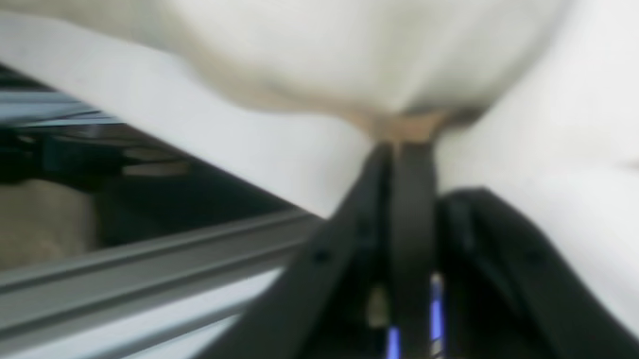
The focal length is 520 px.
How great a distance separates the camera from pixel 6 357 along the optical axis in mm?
203

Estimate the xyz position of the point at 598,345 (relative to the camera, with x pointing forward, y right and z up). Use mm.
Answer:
(59, 35, -21)

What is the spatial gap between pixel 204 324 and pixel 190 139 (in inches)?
3.44

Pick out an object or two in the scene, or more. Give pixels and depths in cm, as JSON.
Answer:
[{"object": "aluminium rail", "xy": [15, 339], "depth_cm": 21.2}]

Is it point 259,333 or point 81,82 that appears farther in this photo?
point 81,82

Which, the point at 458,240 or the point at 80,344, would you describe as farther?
the point at 80,344

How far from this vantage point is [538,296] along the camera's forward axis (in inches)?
2.74

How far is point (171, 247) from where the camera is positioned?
0.297 m

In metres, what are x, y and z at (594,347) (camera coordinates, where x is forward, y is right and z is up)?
(0.059, 0.034, -0.021)

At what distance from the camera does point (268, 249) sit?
310 mm

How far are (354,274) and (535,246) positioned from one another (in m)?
0.031

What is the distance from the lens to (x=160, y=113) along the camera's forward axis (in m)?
0.261

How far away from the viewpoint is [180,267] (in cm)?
27.9

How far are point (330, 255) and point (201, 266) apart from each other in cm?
20.9

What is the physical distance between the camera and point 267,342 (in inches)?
2.69

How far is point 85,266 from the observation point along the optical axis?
0.271m

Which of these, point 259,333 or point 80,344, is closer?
point 259,333

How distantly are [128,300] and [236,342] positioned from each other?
19.2 cm
